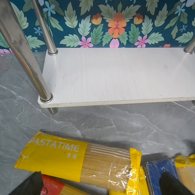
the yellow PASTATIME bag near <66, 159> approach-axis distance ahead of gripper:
13.2cm
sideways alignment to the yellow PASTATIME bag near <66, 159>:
7.4cm to the left
